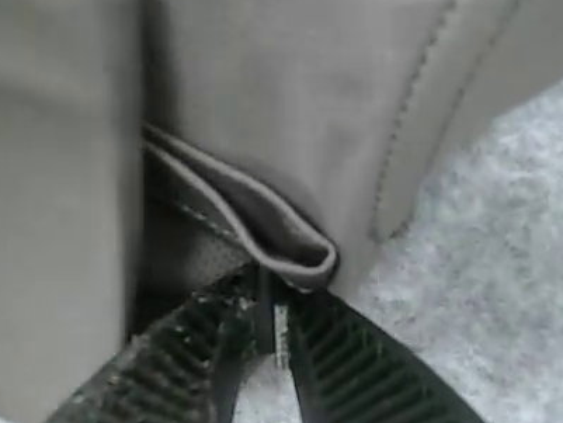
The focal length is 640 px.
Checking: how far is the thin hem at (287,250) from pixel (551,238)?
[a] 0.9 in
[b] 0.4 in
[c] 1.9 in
[c]
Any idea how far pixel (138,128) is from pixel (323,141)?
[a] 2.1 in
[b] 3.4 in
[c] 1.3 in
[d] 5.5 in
[c]
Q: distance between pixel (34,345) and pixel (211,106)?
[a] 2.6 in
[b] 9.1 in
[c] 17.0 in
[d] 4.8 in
[a]
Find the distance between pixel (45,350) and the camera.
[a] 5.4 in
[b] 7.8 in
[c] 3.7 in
[a]
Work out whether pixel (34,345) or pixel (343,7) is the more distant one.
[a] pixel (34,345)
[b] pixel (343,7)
[a]
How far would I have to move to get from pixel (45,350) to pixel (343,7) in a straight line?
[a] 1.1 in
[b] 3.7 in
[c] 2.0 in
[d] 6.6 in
[b]
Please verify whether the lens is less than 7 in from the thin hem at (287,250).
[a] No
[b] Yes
[b]
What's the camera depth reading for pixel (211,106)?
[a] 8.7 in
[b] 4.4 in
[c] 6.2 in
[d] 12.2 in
[b]
